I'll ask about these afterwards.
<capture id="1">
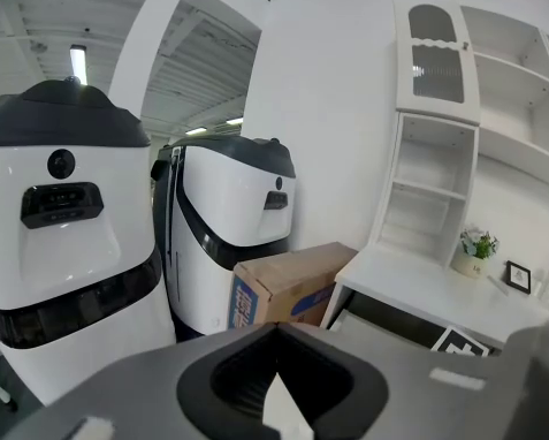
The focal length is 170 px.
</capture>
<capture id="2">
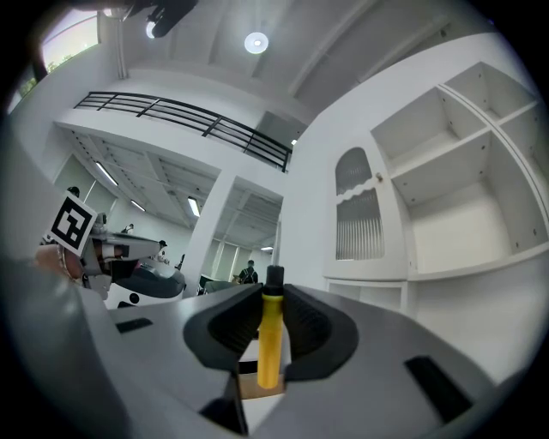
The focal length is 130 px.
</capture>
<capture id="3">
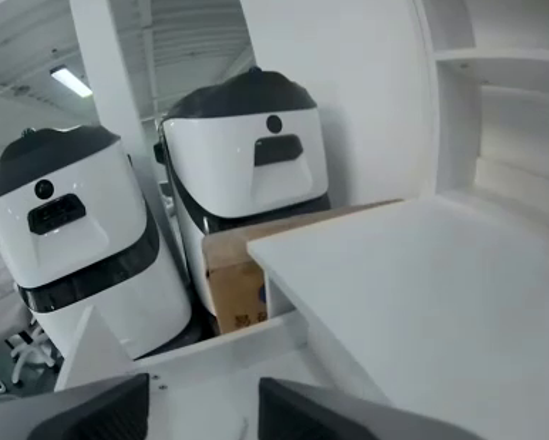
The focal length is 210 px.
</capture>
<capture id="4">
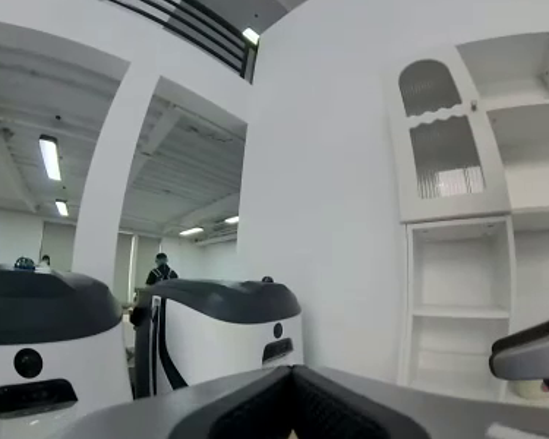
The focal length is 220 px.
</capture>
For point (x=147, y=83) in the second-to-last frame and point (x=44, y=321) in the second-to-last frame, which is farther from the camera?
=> Farther: point (x=147, y=83) in the second-to-last frame
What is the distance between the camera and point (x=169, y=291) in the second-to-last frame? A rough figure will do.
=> It's 67 centimeters away.
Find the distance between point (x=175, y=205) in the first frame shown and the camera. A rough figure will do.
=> Around 63 centimeters.
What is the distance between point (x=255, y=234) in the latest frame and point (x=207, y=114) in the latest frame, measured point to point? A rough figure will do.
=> About 108 centimeters.
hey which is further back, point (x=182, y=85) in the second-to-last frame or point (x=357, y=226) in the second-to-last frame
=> My answer is point (x=182, y=85) in the second-to-last frame.
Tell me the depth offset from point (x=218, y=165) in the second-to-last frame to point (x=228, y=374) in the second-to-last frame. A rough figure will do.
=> Something like -32 centimeters.
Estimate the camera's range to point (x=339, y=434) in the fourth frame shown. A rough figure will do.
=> Maybe 6 centimeters.
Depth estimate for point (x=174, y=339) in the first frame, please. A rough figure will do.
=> 52 centimeters or so.
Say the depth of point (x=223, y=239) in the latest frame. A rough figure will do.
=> It's about 551 centimeters away.
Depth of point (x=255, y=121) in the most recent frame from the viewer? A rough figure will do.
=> Close to 175 centimeters.
